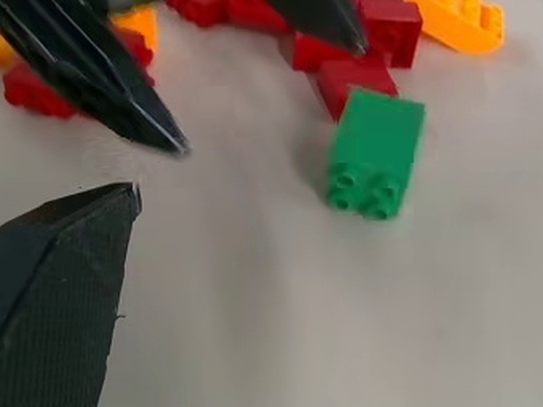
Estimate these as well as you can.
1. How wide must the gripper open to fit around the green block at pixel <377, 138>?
3 cm
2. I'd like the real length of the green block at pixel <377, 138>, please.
5 cm
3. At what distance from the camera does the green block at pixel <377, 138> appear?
25 cm
